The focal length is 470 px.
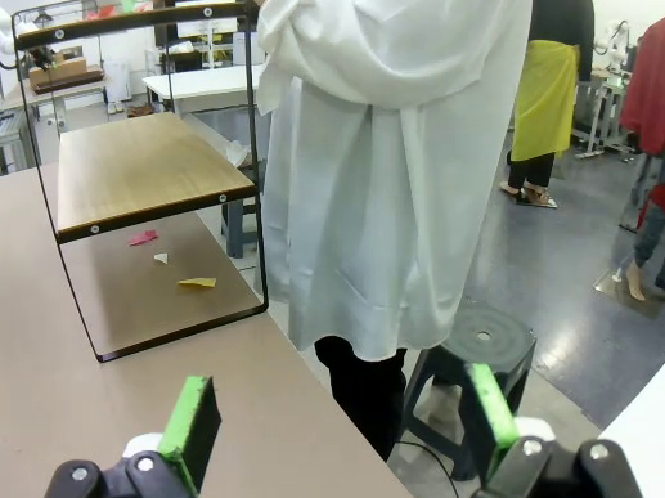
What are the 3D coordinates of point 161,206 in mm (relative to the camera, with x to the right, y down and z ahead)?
(-163, -41, 422)

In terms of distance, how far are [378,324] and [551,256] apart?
2.024 meters

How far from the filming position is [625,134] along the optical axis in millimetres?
3776

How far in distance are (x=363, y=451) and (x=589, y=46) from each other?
9.131 feet

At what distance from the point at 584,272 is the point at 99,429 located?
2.318 meters

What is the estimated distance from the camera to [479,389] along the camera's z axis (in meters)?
0.119

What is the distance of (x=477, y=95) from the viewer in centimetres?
46.5

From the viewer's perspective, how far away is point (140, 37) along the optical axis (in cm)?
547.3

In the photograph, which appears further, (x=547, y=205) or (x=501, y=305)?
(x=547, y=205)

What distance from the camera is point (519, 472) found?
0.082 m

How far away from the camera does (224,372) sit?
457 millimetres

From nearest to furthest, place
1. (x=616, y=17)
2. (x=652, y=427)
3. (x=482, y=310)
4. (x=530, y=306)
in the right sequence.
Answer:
(x=652, y=427) → (x=482, y=310) → (x=530, y=306) → (x=616, y=17)

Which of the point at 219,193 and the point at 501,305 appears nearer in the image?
the point at 219,193

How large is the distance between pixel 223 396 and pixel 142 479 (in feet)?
1.193

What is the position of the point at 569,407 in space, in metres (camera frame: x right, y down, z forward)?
(0.825, 0.547, 1.402)

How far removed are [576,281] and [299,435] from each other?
208.0 centimetres

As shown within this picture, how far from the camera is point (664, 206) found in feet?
5.649

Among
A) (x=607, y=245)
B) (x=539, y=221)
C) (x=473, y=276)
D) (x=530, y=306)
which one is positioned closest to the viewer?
(x=530, y=306)

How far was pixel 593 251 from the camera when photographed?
2312 mm

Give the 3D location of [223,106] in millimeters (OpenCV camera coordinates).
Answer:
(-442, -581, 1789)

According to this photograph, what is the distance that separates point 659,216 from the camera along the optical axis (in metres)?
1.766

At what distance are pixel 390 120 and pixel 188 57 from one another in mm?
5462

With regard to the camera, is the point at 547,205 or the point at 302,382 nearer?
the point at 302,382
